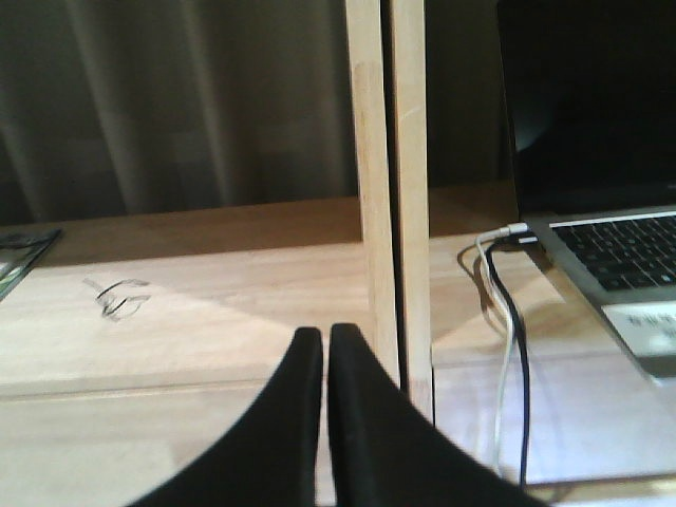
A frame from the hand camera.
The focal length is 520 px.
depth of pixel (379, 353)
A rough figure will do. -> ~15 inches
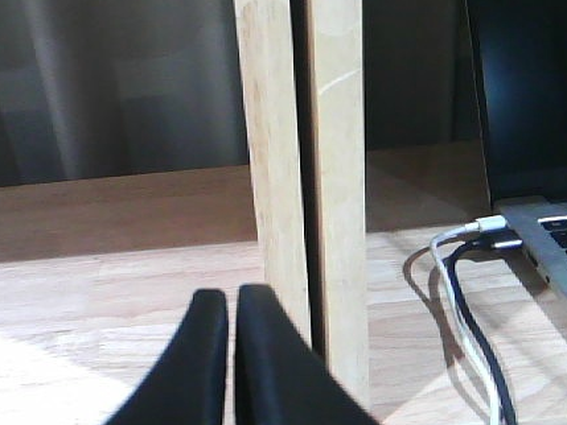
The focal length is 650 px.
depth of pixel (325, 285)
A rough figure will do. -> ~11 inches
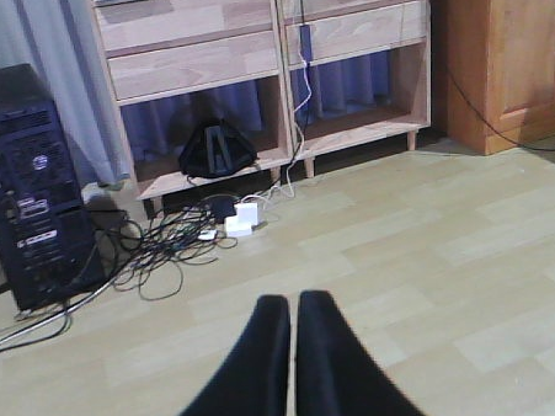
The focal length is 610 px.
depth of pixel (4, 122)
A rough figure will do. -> ~61 inches
